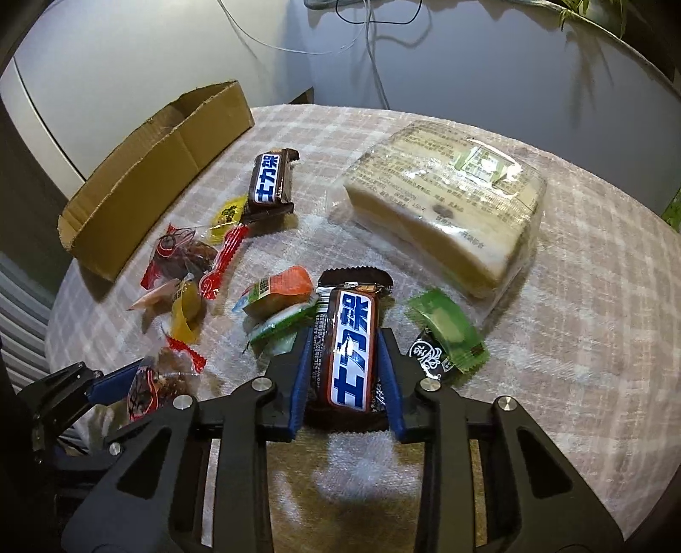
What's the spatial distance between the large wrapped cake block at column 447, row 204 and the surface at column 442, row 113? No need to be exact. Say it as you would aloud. fifty-eight centimetres
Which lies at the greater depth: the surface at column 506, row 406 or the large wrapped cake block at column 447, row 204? the large wrapped cake block at column 447, row 204
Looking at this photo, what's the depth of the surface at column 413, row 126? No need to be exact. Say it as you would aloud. sixteen centimetres
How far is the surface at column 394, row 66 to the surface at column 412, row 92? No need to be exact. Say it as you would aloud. eight centimetres
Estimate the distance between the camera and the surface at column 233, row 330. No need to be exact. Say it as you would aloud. fourteen centimetres
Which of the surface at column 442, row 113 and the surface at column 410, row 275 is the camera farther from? the surface at column 442, row 113
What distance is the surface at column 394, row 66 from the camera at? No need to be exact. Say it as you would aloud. forty-nine centimetres
